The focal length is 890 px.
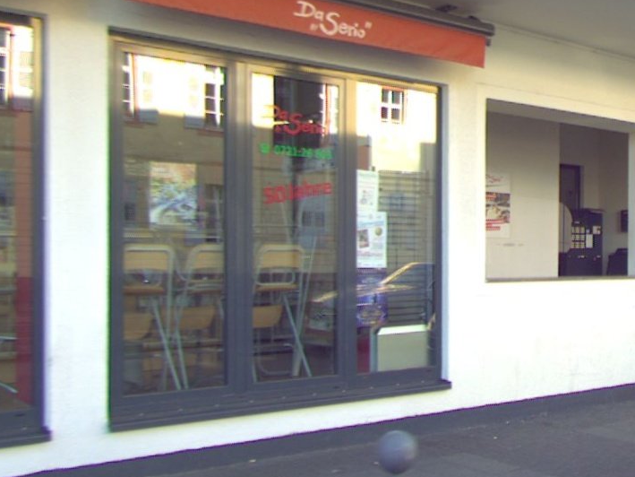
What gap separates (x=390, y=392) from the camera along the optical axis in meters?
6.88

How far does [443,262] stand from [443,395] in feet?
3.42

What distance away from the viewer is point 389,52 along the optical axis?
6902 millimetres

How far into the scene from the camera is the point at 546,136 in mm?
10536

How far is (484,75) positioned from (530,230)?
344cm

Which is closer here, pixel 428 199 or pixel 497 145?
pixel 428 199

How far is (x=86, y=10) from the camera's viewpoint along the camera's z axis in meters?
5.78

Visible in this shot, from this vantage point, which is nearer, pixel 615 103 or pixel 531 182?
pixel 615 103

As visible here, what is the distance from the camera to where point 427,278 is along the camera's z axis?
287 inches

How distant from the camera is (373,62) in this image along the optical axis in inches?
269

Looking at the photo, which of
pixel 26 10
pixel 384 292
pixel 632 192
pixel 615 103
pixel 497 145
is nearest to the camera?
pixel 26 10

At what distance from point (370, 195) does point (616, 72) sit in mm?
3024

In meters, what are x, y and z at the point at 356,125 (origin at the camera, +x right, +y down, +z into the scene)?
(0.32, -0.86, 7.14)

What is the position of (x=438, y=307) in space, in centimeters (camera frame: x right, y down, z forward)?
(98, 54, 719)

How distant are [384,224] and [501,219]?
3.55 meters

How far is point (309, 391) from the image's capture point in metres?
6.57

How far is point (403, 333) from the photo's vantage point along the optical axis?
7033 mm

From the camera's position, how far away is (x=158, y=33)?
6093 mm

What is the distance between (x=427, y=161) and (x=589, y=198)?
672 centimetres

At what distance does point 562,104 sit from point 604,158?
5.82 meters

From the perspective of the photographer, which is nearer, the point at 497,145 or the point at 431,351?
the point at 431,351

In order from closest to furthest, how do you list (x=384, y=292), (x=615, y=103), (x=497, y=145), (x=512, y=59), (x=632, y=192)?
1. (x=384, y=292)
2. (x=512, y=59)
3. (x=615, y=103)
4. (x=632, y=192)
5. (x=497, y=145)

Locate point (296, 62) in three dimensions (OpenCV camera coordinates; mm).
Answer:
(-123, -1205, 6542)
